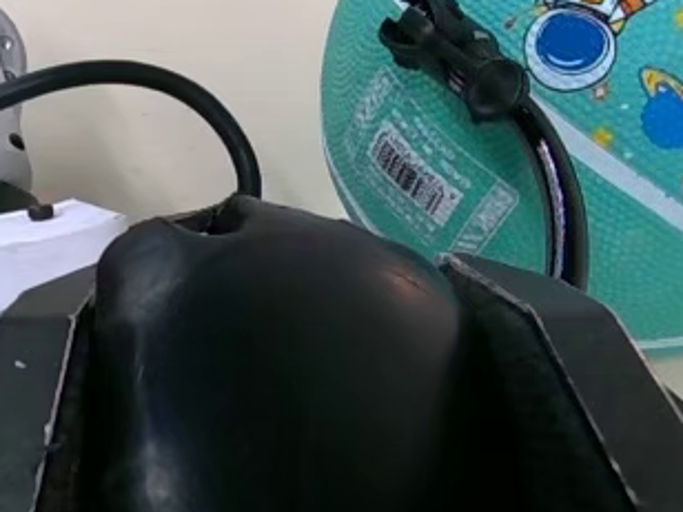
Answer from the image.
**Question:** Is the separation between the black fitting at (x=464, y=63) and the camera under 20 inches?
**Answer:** yes

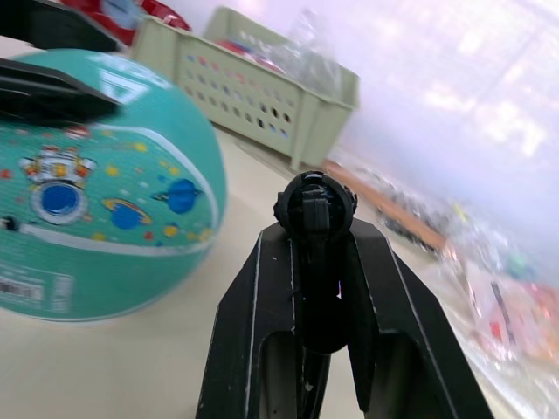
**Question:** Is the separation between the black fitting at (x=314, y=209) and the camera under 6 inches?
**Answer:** yes

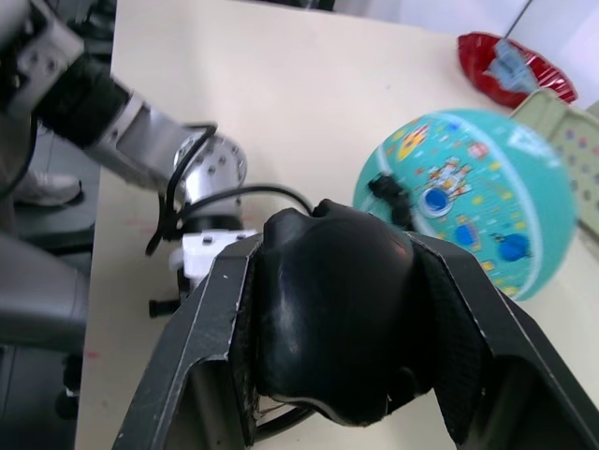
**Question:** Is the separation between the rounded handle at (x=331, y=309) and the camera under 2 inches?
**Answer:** no

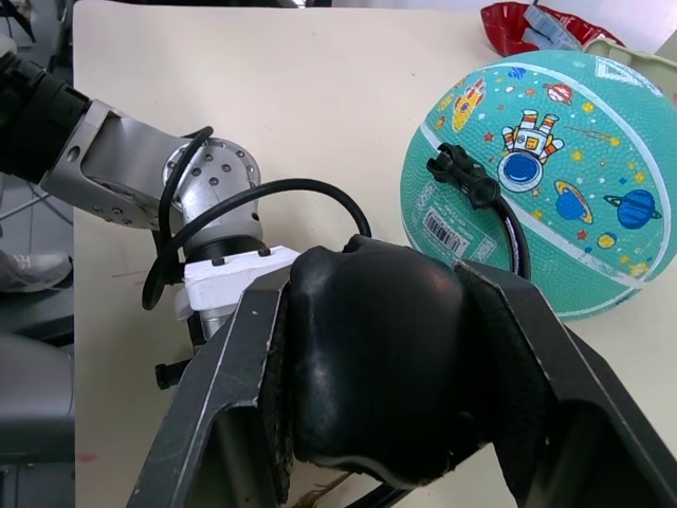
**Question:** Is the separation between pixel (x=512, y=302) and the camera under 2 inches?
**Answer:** no

